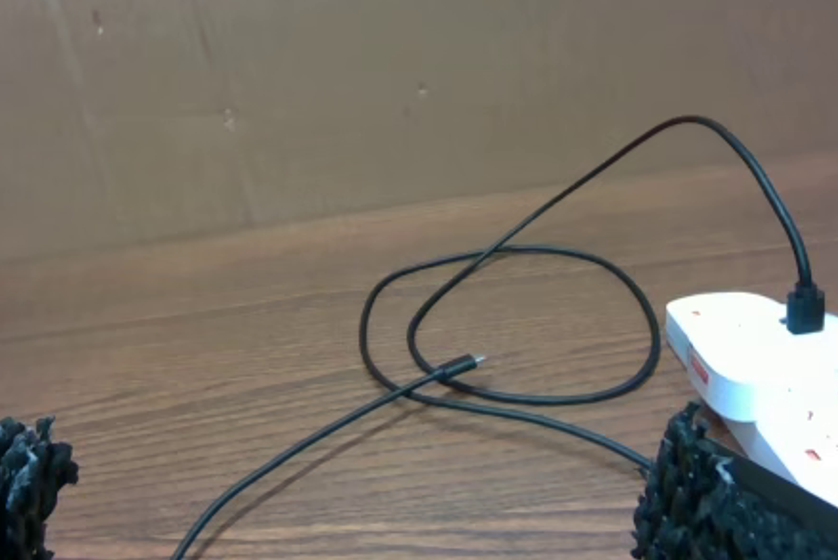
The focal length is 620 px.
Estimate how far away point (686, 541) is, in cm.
8.6
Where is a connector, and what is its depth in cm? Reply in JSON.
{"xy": [804, 306], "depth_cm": 27.1}
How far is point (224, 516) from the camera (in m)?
0.317
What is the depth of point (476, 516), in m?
0.290
